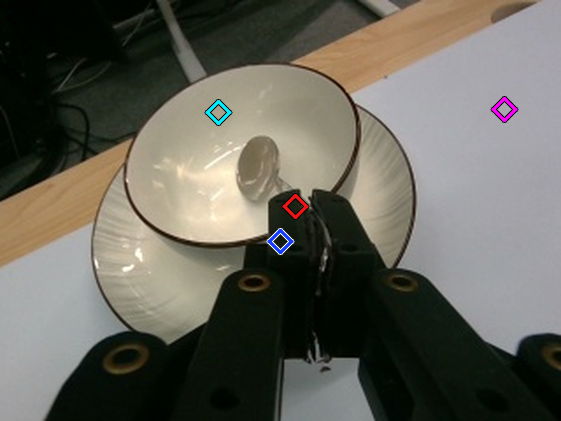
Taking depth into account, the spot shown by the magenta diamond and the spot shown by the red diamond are 0.21 m apart.
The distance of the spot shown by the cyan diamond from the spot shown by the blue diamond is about 0.15 m.
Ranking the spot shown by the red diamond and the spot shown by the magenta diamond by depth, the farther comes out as the spot shown by the magenta diamond.
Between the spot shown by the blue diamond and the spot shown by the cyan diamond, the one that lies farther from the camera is the spot shown by the cyan diamond.
